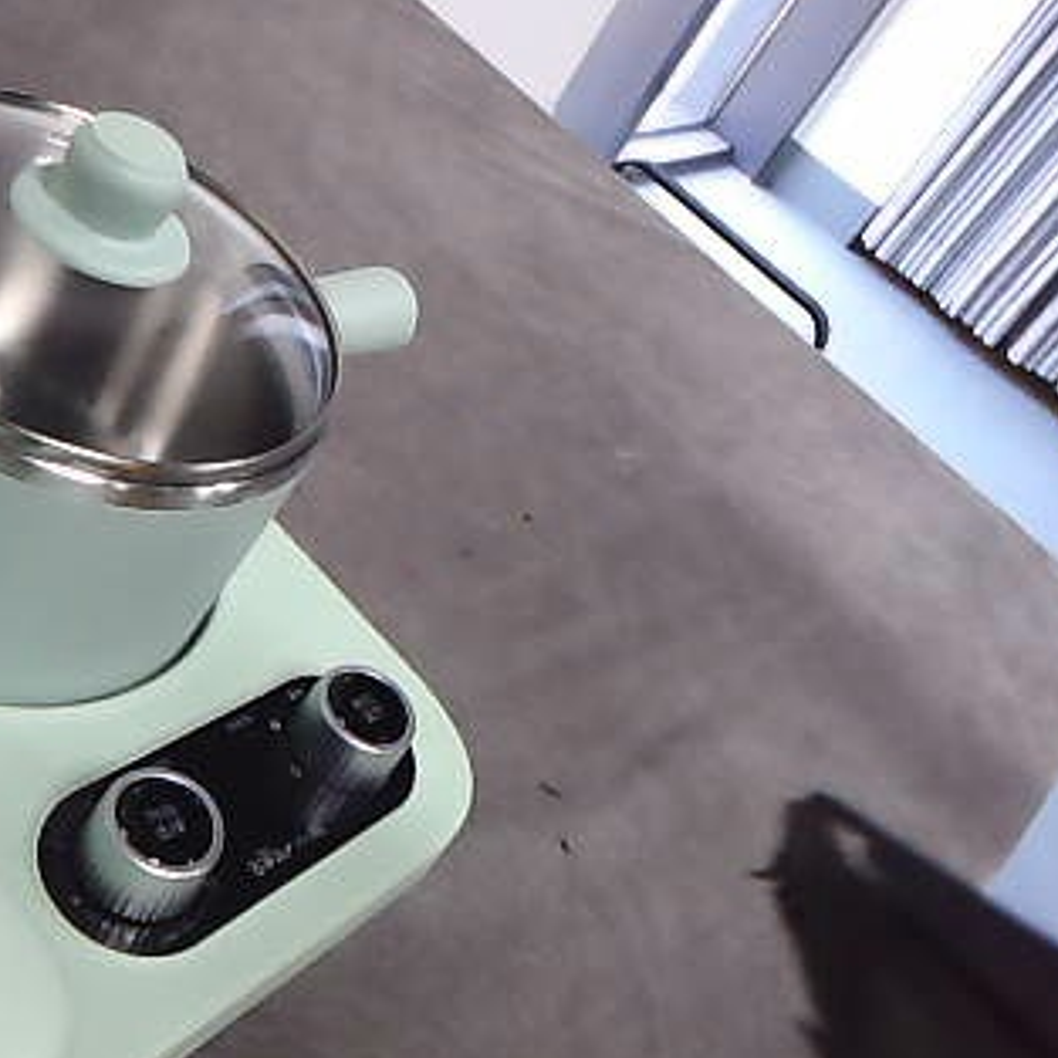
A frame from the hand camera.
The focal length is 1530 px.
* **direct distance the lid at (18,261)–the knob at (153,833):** 14.9 centimeters.
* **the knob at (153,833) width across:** 3.2 centimeters.
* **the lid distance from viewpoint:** 39.3 centimeters.
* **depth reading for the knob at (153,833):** 38.3 centimeters.
